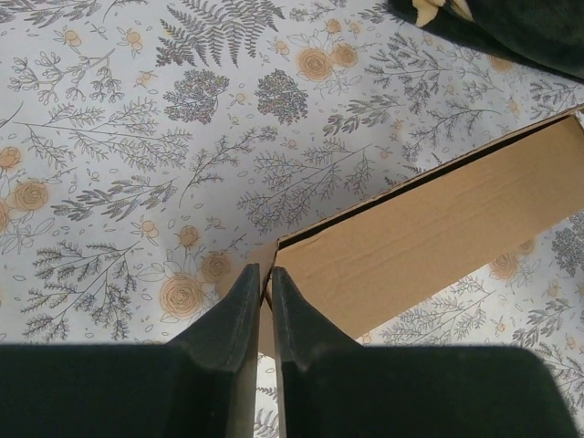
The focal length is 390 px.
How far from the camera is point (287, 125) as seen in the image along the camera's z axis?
16.55 inches

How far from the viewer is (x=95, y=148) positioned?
1.178ft

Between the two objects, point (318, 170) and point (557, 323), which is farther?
point (557, 323)

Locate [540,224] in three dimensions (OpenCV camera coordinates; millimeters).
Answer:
(160, 3, 259)

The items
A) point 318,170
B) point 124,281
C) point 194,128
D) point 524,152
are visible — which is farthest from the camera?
point 318,170

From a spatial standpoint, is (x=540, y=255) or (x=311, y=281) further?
(x=540, y=255)

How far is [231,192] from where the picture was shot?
389 mm

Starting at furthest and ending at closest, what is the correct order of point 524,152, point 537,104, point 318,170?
point 537,104 → point 318,170 → point 524,152

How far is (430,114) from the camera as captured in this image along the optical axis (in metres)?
0.48

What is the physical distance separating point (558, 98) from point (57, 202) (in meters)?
0.62

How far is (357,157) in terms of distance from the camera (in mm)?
437

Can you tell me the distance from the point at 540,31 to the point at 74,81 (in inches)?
20.93

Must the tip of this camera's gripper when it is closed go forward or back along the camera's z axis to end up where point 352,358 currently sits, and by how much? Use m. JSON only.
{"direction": "back", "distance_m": 0.115}

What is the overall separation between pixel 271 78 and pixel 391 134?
149 mm

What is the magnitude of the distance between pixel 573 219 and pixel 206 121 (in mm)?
471

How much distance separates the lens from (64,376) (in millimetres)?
31

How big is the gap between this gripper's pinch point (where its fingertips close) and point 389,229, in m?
0.10

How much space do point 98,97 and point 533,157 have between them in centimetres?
36.8

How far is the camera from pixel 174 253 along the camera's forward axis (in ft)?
1.19

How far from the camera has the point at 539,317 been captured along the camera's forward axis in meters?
0.47

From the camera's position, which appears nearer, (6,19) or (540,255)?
(6,19)

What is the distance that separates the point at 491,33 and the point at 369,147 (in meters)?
0.23

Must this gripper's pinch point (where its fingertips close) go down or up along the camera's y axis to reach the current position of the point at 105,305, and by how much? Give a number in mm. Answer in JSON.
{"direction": "down", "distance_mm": 56}

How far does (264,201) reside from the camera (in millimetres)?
397

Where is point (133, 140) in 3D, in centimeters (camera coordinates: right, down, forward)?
(-15.3, -7.6, 37.0)

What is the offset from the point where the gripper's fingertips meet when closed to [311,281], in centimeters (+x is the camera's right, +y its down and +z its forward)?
(1.9, 1.2, 5.3)

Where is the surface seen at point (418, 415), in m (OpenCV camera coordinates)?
(0.010, 0.015, 0.031)
